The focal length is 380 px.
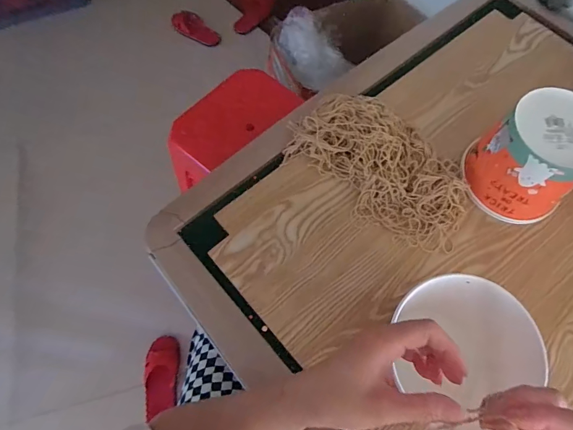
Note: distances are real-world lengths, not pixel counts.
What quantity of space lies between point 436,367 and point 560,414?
0.086 meters

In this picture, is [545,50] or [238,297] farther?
[545,50]

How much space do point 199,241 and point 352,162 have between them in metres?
0.264

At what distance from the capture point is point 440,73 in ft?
2.280

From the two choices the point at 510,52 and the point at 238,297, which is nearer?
the point at 238,297

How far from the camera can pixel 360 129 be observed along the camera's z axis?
0.586 metres

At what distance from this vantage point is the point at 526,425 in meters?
0.236

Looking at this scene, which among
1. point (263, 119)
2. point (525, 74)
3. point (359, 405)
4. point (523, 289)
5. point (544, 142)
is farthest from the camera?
point (263, 119)

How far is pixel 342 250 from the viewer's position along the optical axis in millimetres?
570

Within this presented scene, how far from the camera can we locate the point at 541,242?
55.5 centimetres

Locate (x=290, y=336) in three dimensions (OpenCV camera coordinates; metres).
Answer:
(0.006, 0.166, 0.526)

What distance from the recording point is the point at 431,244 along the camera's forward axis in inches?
22.15

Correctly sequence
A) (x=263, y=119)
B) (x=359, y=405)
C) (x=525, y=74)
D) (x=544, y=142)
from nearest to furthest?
(x=359, y=405)
(x=544, y=142)
(x=525, y=74)
(x=263, y=119)

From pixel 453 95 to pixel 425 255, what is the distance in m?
0.312

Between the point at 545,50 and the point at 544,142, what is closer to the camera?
the point at 544,142

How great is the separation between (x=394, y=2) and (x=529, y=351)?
39.78 inches

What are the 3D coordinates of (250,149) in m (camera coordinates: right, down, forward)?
(-0.060, -0.110, 0.651)

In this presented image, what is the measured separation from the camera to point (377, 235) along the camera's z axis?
0.570m

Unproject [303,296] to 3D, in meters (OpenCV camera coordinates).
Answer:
(0.025, 0.116, 0.549)

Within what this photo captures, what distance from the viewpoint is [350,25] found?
1.052 meters

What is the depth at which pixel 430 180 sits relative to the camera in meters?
0.572

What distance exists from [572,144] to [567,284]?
0.208m

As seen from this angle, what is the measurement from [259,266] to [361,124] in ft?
0.875
